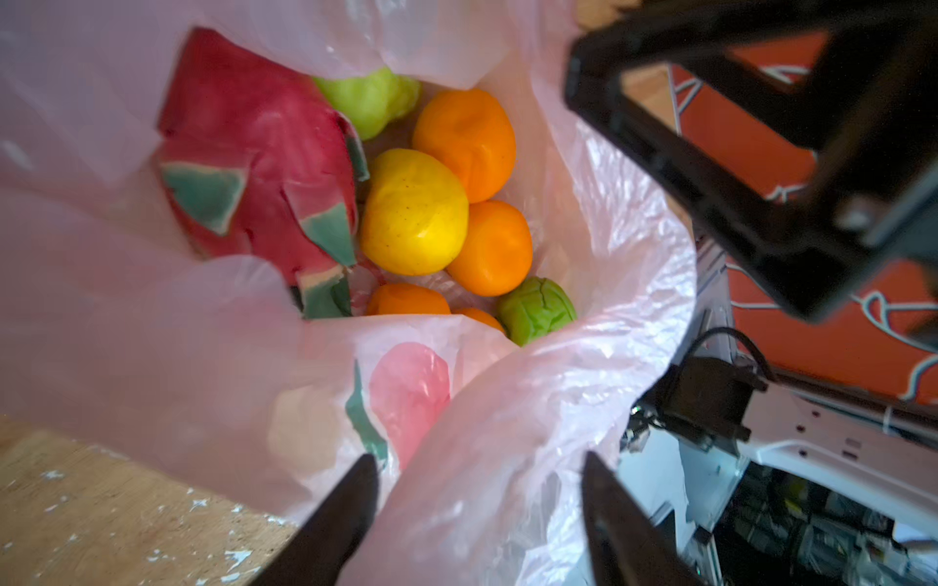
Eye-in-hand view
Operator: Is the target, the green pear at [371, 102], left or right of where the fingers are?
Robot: Measured against the claw, the green pear at [371, 102] lies left.
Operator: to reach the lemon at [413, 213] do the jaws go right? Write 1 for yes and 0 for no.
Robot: 0
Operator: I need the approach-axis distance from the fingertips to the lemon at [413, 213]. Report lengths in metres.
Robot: The axial distance from the jaws to the lemon at [413, 213] is 0.125 m.
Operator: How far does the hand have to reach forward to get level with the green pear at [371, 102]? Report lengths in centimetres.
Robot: The green pear at [371, 102] lies ahead of the gripper tips, along the gripper axis, by 14.6 cm.
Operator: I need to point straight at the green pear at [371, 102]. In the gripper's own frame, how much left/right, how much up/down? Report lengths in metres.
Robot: To center the green pear at [371, 102] on the tool axis, the gripper moves 0.058 m left and 0.090 m up.
